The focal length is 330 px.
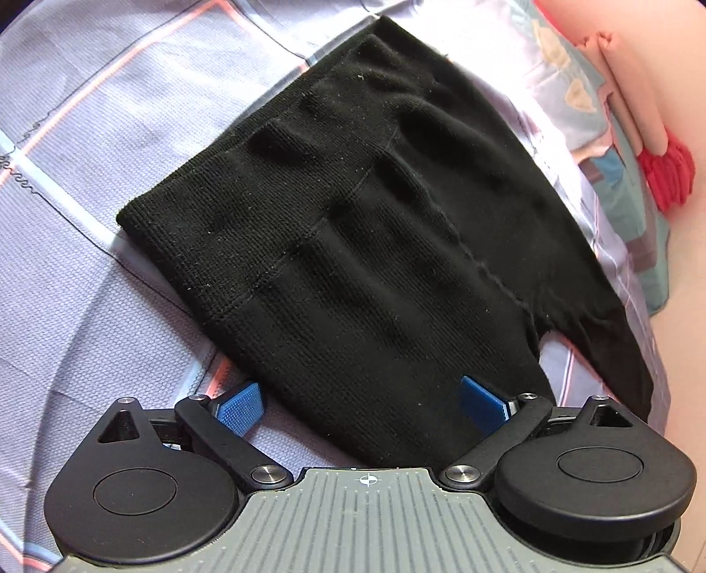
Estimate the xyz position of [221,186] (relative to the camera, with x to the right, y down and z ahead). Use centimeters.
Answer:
(-6.6, -5.2, 13.6)

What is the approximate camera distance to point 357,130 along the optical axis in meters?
0.18

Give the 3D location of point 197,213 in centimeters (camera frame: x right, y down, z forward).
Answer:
(-7.4, -3.8, 12.8)

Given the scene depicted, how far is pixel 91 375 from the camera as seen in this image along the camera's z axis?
0.10 m

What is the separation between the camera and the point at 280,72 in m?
0.16

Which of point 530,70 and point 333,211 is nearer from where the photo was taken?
point 333,211

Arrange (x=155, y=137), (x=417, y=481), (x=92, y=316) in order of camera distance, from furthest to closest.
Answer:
(x=155, y=137) → (x=92, y=316) → (x=417, y=481)

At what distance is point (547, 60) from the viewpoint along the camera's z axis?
54.7cm

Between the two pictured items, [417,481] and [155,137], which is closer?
[417,481]

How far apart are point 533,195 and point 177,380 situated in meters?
0.32

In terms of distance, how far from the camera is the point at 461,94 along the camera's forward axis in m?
0.24

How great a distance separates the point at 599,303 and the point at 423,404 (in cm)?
31.4

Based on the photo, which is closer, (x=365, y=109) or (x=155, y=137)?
(x=155, y=137)

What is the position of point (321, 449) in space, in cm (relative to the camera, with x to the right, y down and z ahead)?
(-2.1, 7.3, 14.8)

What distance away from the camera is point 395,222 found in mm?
189

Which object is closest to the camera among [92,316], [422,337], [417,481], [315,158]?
[417,481]

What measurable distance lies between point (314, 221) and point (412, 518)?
140mm

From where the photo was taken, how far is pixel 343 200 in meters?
0.17

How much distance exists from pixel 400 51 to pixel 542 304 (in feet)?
0.81

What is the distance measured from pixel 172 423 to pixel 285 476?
0.156 ft

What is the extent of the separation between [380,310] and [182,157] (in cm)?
12.9

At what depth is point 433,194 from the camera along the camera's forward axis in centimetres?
21.3

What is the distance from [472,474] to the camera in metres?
0.06
